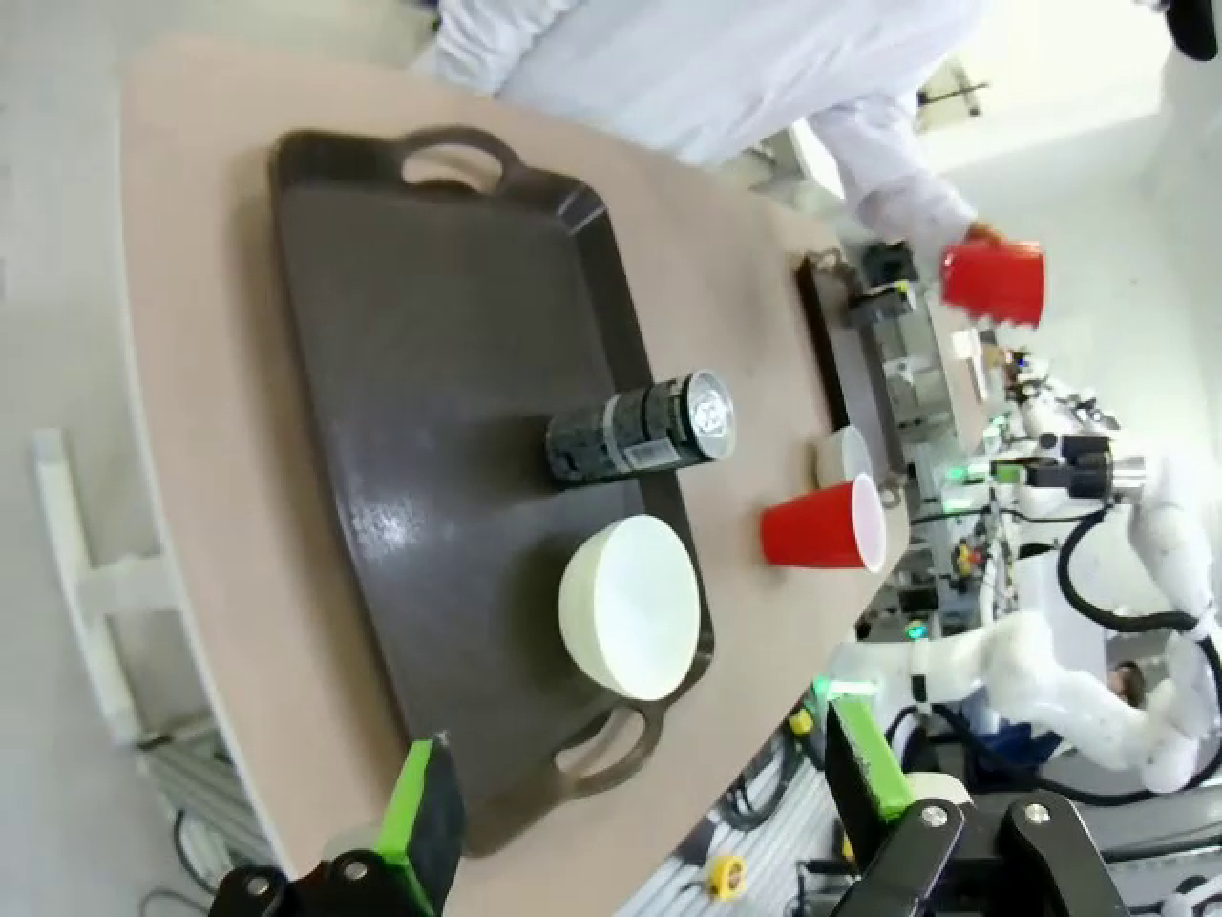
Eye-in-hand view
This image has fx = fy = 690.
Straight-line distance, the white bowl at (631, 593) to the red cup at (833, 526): 0.302 metres.
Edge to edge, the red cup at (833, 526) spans 0.075 metres.
